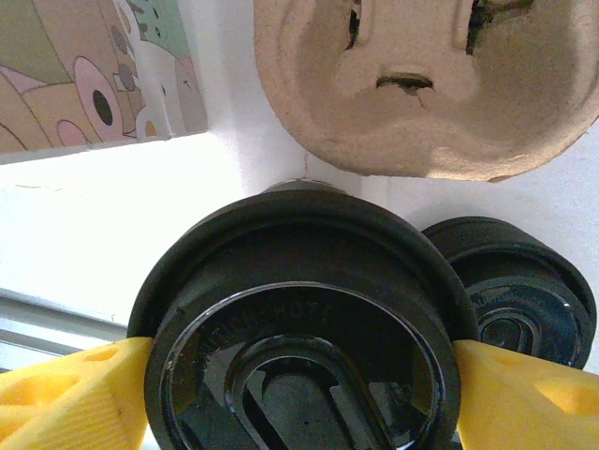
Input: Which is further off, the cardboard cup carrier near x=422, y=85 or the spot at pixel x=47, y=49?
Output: It's the cardboard cup carrier near x=422, y=85.
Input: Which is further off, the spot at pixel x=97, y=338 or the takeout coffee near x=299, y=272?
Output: It's the spot at pixel x=97, y=338.
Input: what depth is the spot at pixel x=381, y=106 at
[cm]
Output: 12.4 cm or so.
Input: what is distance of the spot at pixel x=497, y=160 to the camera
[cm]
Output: 10.6 cm, roughly.
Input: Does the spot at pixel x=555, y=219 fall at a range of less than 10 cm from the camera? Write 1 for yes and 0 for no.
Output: 0
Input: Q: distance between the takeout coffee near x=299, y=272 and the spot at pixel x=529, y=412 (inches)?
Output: It's about 1.8 in.
